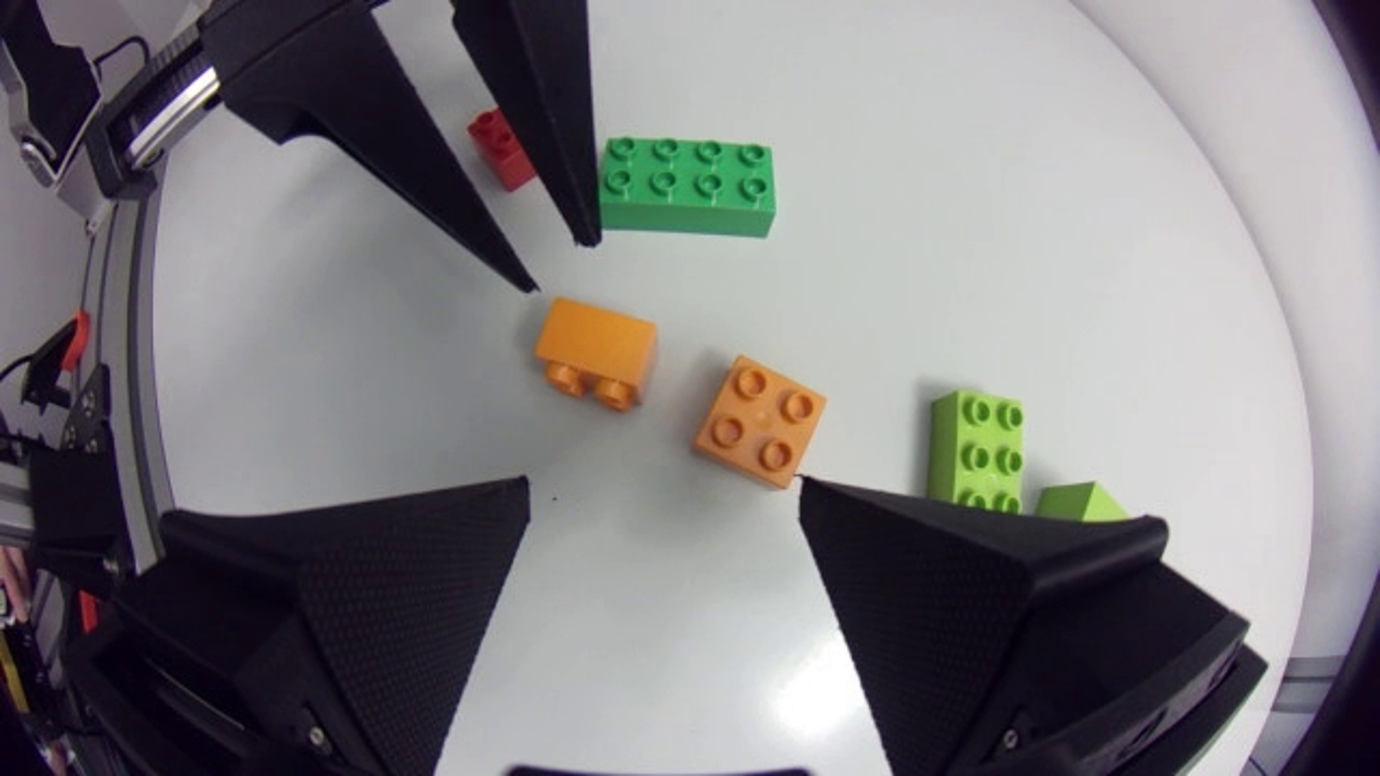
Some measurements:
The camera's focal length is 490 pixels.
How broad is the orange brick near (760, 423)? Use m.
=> Around 0.030 m.
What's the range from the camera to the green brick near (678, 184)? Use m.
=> Around 0.164 m.
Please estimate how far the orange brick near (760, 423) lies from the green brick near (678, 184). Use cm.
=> Around 8.6 cm.
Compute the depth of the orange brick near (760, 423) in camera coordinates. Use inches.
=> Around 5.7 in.
